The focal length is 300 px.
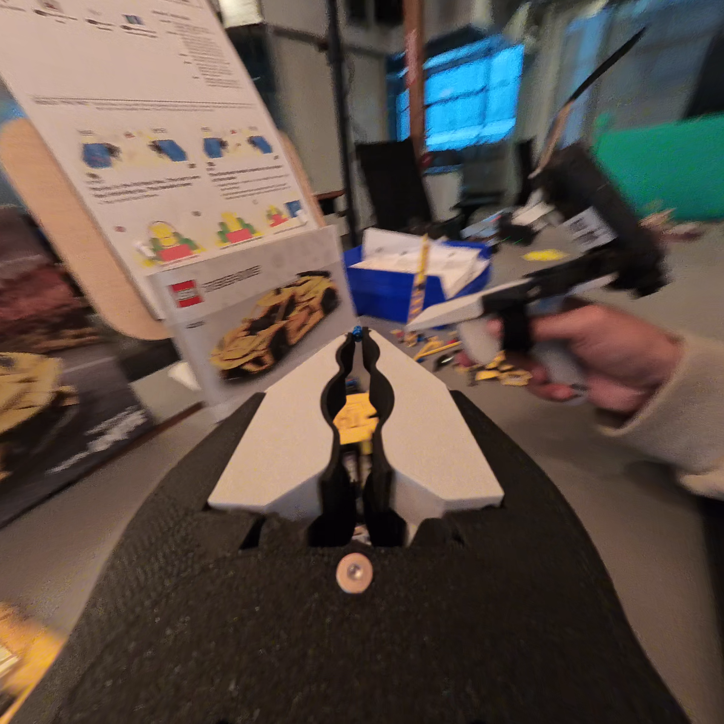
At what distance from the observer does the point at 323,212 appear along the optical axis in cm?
212.2

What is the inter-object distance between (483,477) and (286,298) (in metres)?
0.394

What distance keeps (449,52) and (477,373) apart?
6.575 meters

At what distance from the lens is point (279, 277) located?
406 millimetres

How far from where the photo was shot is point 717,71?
375.8 centimetres

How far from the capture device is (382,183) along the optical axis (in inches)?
53.35

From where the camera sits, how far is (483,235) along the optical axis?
3.605 ft

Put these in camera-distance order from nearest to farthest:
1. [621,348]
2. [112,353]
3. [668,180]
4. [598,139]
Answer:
[621,348]
[112,353]
[668,180]
[598,139]

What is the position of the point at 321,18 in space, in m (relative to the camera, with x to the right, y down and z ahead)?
(-0.506, -4.334, 3.830)

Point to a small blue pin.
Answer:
[357,332]

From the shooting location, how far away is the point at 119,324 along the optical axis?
0.324 m

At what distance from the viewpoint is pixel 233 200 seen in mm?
413

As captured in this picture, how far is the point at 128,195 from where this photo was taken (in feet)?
1.102

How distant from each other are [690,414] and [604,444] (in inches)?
4.07

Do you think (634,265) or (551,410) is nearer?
(634,265)

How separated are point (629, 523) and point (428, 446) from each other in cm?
26.9

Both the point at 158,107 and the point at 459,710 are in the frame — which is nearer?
the point at 459,710

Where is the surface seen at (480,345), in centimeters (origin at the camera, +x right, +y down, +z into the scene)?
(9.7, -1.3, 25.0)
